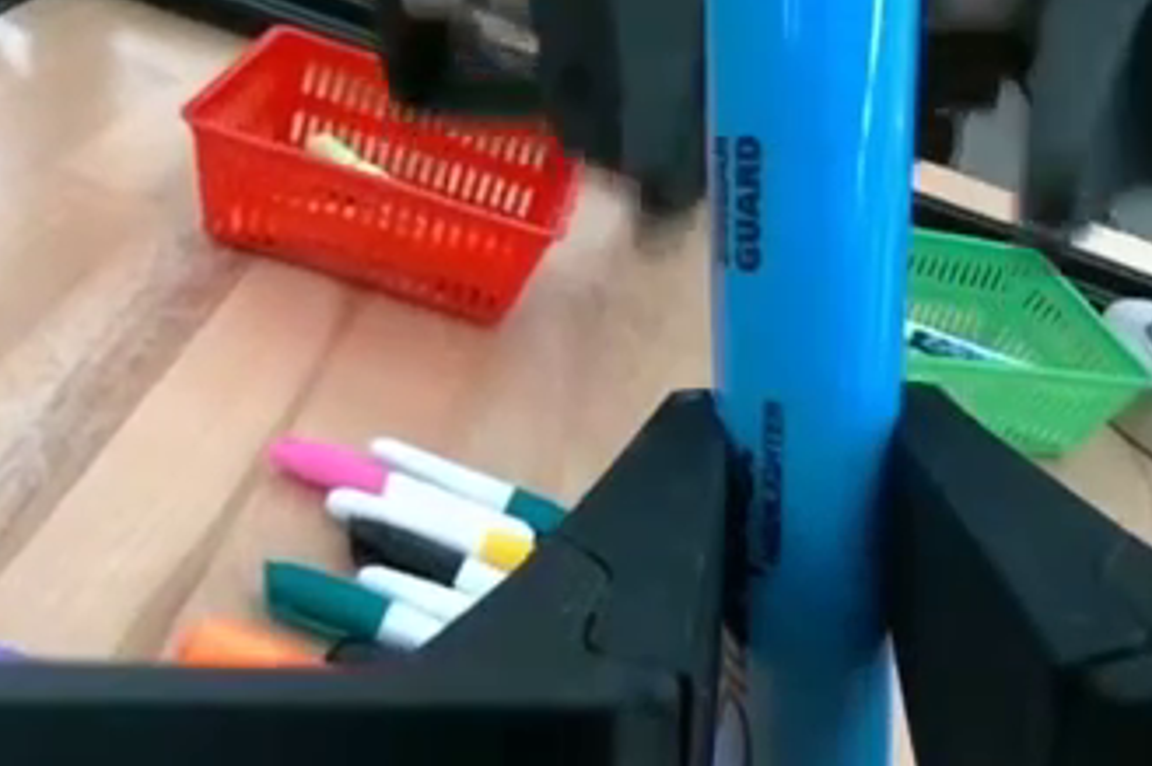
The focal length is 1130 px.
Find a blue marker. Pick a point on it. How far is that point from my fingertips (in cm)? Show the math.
Where the fingertips would meet: at (783, 433), depth ≈ 10.9 cm
Blue marker: at (807, 236), depth ≈ 8.9 cm
Ahead = object depth - fingertip depth = 8.9 - 10.9 = -2.0 cm
Right of the fingertips ≈ 0.0 cm
Down from the fingertips ≈ -1.9 cm
Straight-line distance = √(ahead² + right² + down²) = √((-2.0)² + 0.0² + (-1.9)²) = 2.8 cm
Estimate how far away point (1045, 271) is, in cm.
58.3
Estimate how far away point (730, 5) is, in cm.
8.9
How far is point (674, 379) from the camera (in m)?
0.481
